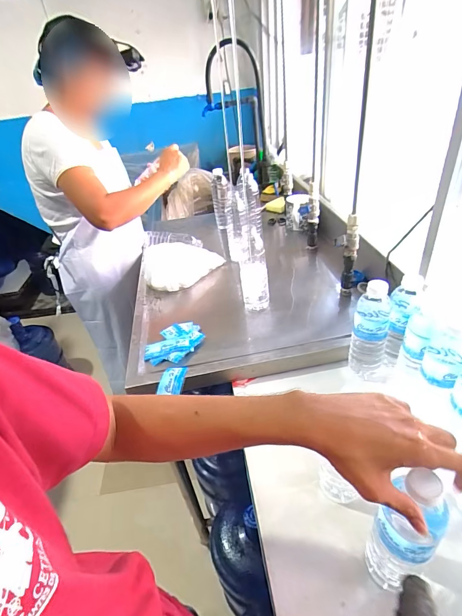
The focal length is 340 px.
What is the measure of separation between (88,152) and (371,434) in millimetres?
1162

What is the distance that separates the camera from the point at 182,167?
1005 millimetres

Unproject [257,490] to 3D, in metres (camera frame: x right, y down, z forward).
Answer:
(0.040, 0.279, 0.525)

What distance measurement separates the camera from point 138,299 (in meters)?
0.923

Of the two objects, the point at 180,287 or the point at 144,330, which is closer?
the point at 144,330

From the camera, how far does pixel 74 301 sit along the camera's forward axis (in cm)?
114.7

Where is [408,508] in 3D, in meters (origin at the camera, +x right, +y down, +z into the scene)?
(0.155, 0.174, 0.298)

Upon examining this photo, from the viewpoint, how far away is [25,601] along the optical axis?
0.589ft

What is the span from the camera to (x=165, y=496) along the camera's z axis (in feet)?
4.376

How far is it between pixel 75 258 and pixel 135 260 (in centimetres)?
18.8

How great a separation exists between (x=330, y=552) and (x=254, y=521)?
0.433m

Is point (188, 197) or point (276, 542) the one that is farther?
point (188, 197)

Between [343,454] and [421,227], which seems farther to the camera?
[421,227]

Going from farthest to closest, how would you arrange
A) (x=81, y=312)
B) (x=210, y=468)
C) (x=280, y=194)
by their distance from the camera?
1. (x=280, y=194)
2. (x=81, y=312)
3. (x=210, y=468)

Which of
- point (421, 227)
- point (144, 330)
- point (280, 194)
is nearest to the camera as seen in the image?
point (421, 227)

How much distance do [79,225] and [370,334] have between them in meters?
0.870

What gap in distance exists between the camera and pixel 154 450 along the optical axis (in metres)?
0.356

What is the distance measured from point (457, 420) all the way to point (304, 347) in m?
0.287

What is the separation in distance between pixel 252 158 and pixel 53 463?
164.7 cm

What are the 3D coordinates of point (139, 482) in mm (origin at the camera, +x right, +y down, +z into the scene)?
(-373, 707, 1391)

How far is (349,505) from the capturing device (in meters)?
0.490

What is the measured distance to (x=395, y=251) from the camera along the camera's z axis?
2.394 ft

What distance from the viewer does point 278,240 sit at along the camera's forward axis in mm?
1358
